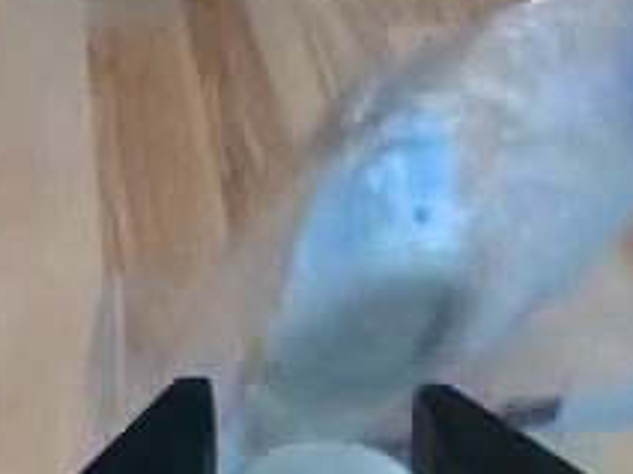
camera to pixel (150, 365) distance pls
Use centimetres.
Answer: 27.7cm
Based on this photo, what's the distance between pixel (150, 365) and pixel (52, 245) in centimetres?
Answer: 5.8cm
between pixel (434, 4) and pixel (452, 403) which is further from camera
Answer: Pixel (434, 4)
From the camera's viewpoint, is pixel (28, 19) closer in than pixel (52, 245)? Reply YES or NO.
Answer: NO
